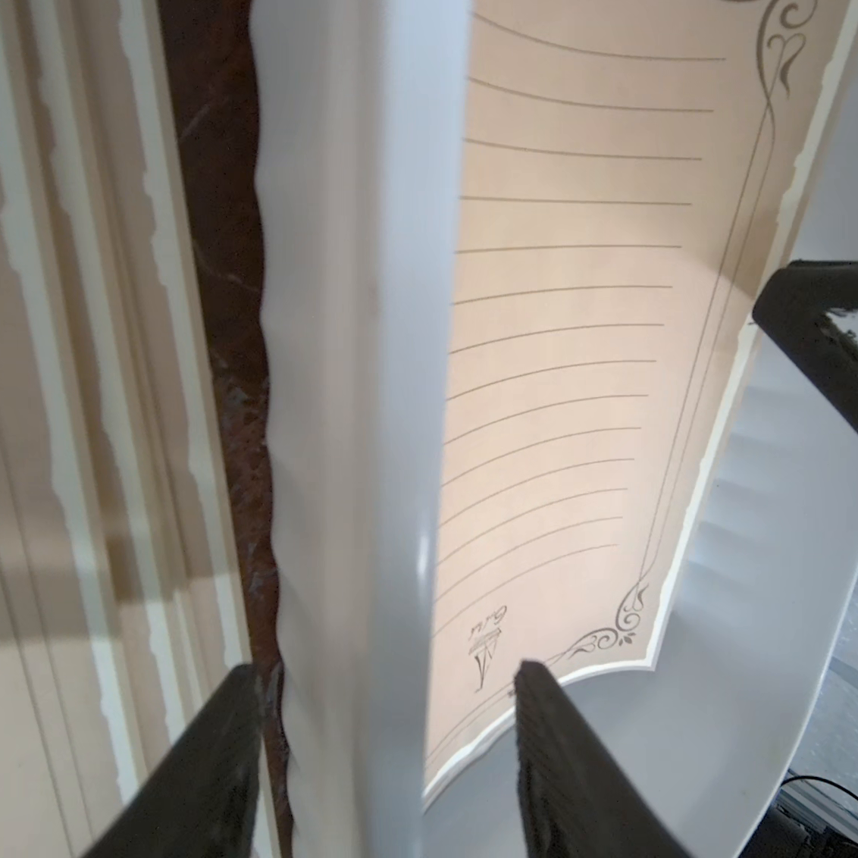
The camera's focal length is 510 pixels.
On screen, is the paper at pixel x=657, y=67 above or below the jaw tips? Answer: The paper at pixel x=657, y=67 appears above the jaw tips in the camera image.
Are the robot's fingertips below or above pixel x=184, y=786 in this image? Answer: In the image, the robot's fingertips are above pixel x=184, y=786.
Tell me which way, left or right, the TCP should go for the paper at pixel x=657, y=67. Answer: I'm going with right.
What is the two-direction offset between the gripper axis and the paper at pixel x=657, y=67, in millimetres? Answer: It's 75 millimetres right and 102 millimetres up in the gripper's frame.
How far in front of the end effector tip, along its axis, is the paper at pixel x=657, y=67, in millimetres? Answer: Something like 103 millimetres.
